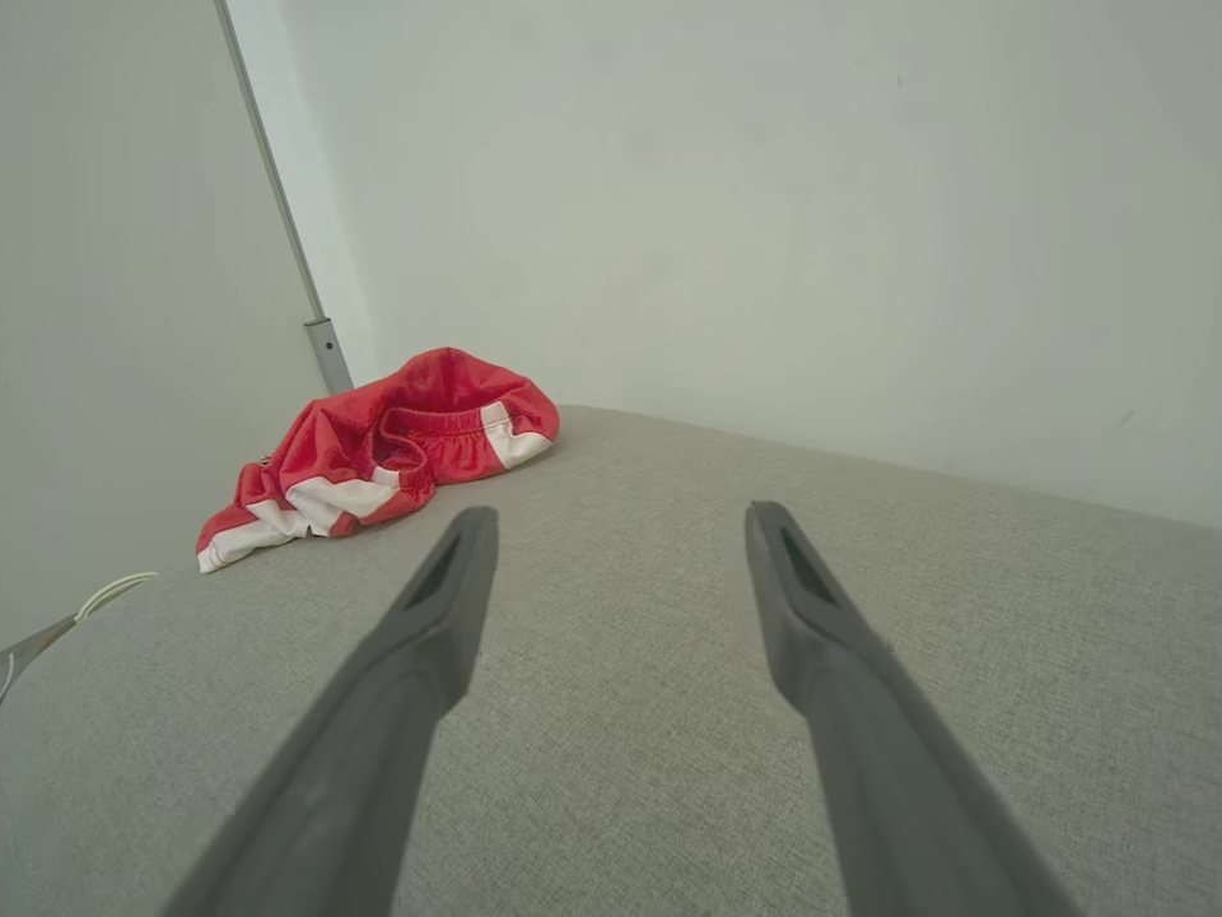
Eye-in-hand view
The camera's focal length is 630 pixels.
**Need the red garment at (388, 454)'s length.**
roughly 24.5 centimetres

